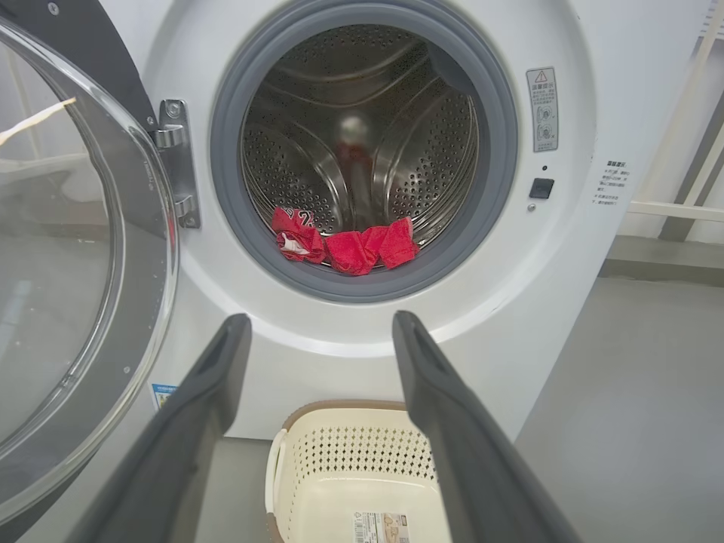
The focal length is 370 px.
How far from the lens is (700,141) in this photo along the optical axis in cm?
143.0

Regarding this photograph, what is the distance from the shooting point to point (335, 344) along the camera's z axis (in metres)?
0.529

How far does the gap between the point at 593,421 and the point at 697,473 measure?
0.592ft

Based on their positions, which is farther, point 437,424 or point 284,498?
point 284,498

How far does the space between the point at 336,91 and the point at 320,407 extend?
1.851ft

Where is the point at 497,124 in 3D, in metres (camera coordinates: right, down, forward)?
(0.142, -0.153, 0.409)

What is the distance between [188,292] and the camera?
0.462 m

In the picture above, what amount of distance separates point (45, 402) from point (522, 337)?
53.7cm

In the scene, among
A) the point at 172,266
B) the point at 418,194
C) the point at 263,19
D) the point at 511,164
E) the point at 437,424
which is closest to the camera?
the point at 437,424

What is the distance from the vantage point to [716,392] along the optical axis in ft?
2.968

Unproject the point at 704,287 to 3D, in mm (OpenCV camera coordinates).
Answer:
(1245, 60, 1423)

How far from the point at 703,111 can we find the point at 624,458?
1337 millimetres

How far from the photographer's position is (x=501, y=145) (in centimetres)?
41.9

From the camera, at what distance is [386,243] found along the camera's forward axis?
1.749 ft

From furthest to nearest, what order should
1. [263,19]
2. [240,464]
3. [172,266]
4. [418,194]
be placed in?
[418,194] → [240,464] → [263,19] → [172,266]

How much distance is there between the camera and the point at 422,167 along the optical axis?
0.781 m

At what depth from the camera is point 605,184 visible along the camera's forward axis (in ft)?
1.398

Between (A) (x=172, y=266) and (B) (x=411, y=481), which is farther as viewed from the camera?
(B) (x=411, y=481)

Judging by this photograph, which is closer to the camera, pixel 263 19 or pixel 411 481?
pixel 263 19

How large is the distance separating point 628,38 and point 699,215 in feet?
5.065

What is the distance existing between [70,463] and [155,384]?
1.169ft

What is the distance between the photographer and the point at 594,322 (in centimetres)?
113.2

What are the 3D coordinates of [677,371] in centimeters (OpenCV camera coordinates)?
(78.9, 25.1, 96.4)
